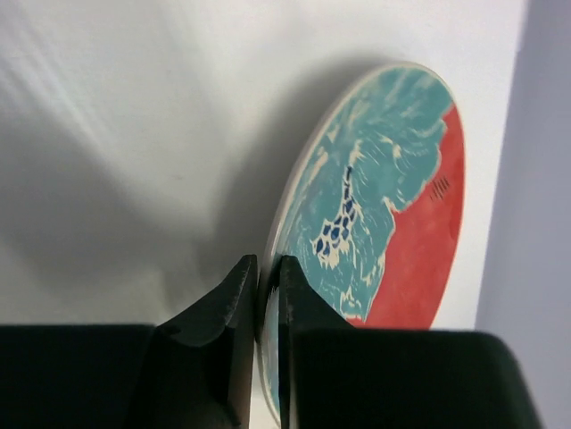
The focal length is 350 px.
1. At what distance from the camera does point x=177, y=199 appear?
about 129 millimetres
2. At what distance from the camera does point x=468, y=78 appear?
about 262 millimetres
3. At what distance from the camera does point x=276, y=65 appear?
about 140 millimetres
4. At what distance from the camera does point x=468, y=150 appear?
about 309 millimetres
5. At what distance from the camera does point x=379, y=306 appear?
about 233 millimetres
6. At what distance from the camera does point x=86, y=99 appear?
about 99 millimetres
